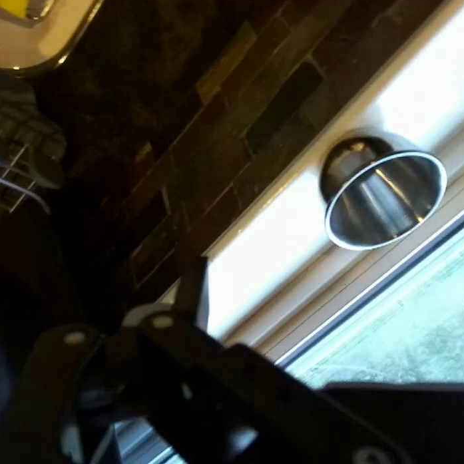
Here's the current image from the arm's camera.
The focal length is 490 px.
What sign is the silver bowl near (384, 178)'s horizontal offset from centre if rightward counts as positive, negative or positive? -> positive
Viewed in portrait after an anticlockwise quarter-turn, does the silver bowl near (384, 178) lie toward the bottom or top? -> top
